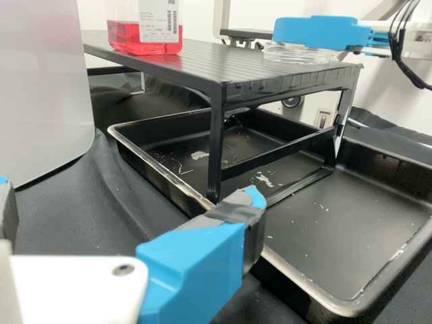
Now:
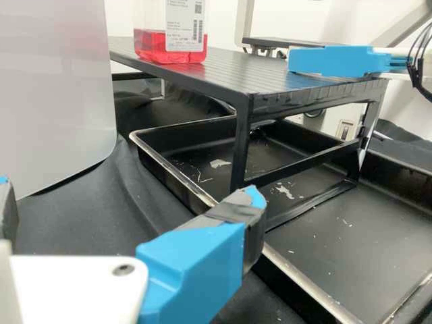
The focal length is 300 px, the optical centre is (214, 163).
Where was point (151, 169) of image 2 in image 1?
[131, 162]
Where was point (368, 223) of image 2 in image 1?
[344, 206]
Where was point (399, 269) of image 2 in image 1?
[372, 249]
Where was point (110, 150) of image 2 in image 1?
[88, 145]
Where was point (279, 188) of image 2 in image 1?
[258, 177]
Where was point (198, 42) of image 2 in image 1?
[173, 32]
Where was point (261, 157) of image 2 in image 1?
[240, 147]
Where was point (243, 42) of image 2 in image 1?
[221, 33]
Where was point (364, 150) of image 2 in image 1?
[339, 137]
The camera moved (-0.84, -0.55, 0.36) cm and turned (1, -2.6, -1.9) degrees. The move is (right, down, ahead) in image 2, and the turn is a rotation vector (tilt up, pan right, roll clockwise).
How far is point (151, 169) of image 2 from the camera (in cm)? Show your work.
In image 1: (131, 162)
Lens distortion: small
Corrected for the turn = (131, 162) rotated by (-1, 2.6, 1.9) degrees = (145, 165)
Shift in x = 145 - 151 = -6 px, too small to triangulate
Estimated depth ~ 42.7 cm
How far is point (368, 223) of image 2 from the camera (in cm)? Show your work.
In image 1: (344, 206)
Lens distortion: small
Corrected for the turn = (344, 206) rotated by (-1, 2.6, 1.9) degrees = (359, 217)
Shift in x = 359 - 368 = -9 px, too small to triangulate
Estimated depth ~ 35.8 cm
